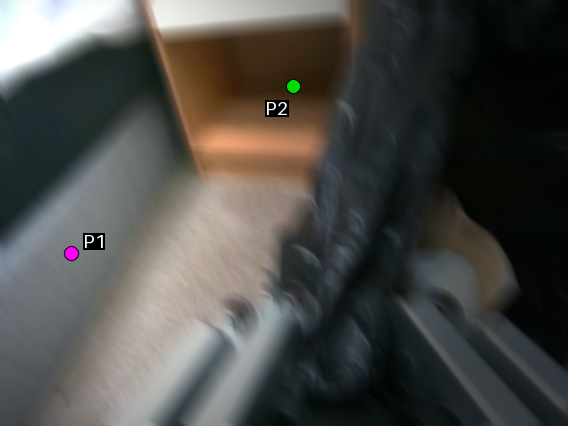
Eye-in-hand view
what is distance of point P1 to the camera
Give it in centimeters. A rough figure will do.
I'd estimate 48 centimeters.

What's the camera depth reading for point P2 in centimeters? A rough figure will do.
Somewhere near 83 centimeters.

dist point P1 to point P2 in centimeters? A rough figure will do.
Estimated: 61 centimeters.

